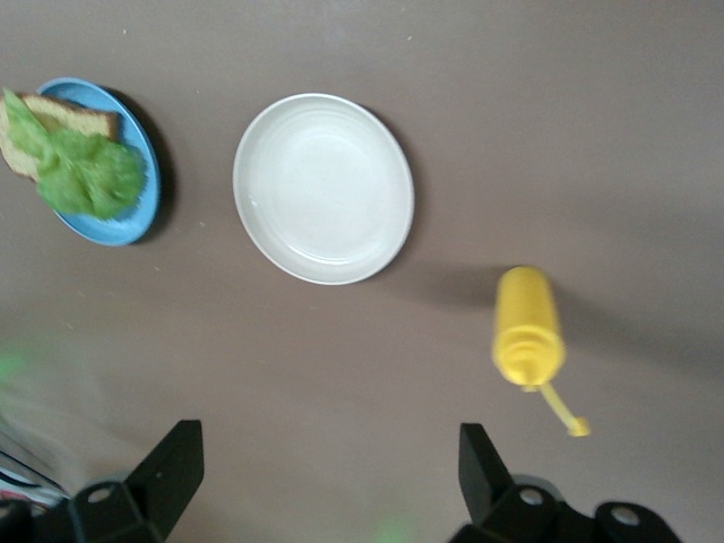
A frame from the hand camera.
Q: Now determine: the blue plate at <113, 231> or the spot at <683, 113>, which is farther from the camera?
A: The blue plate at <113, 231>.
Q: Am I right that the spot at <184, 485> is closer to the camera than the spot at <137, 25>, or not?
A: Yes.
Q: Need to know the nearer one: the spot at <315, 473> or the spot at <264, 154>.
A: The spot at <264, 154>.
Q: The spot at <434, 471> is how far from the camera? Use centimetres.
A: 57.3 centimetres.
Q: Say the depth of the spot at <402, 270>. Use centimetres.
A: 48.1 centimetres.
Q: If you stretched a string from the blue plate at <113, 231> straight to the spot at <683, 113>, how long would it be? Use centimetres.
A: 62.6 centimetres.
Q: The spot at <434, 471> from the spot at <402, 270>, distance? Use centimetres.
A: 28.3 centimetres.
